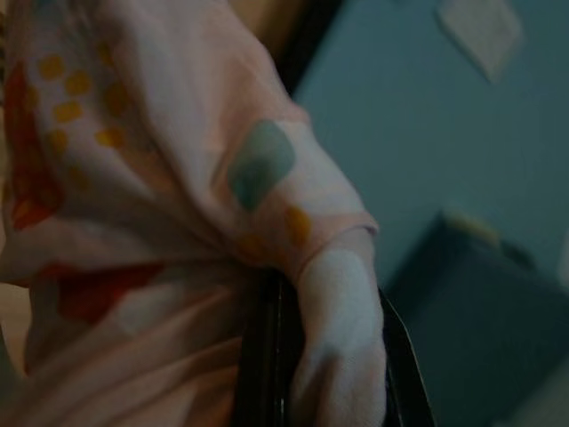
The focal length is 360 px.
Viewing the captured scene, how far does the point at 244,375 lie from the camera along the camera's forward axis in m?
0.063

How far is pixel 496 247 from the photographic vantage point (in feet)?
2.728

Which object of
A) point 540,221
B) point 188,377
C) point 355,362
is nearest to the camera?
point 355,362

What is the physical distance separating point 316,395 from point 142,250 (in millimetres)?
66

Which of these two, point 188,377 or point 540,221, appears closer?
point 188,377

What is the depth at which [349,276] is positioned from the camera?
66 mm

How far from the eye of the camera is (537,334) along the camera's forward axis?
874mm

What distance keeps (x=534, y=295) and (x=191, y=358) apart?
3.250 feet

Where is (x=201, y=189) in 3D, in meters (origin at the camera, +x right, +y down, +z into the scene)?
(-0.022, -0.006, 0.093)

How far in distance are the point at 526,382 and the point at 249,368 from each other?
43.02 inches

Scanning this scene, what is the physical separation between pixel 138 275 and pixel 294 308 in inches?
2.12

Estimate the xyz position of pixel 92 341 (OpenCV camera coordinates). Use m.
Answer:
(-0.053, 0.035, 0.098)

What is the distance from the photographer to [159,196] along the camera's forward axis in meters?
0.098

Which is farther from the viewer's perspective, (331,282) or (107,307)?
(107,307)

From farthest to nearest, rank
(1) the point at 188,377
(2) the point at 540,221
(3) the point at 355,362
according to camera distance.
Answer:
(2) the point at 540,221, (1) the point at 188,377, (3) the point at 355,362

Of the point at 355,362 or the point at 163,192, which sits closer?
the point at 355,362

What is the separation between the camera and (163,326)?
9.6 cm

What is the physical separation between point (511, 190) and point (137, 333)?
0.966 meters

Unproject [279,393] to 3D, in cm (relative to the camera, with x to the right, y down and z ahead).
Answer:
(-0.1, 3.0, 6.0)

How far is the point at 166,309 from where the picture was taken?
10.0cm

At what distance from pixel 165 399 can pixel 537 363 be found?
108.2 centimetres

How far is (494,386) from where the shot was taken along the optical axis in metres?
0.870

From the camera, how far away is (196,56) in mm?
102
